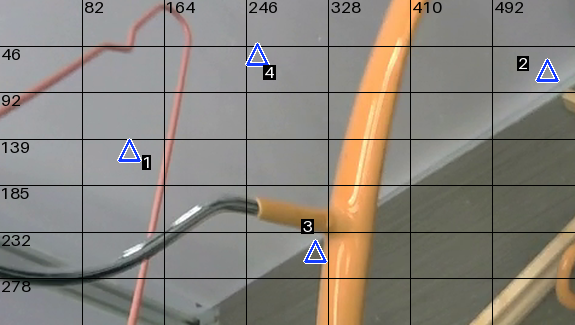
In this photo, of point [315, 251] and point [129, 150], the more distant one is point [315, 251].
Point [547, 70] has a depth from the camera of 53.3 centimetres.
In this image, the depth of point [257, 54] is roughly 51.0 centimetres.
